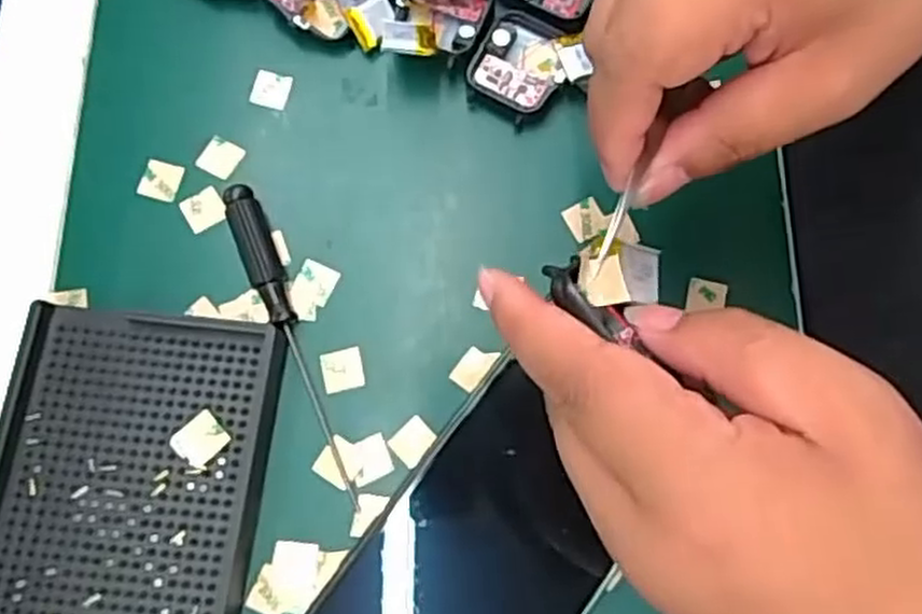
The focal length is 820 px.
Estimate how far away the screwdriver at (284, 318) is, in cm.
31.5
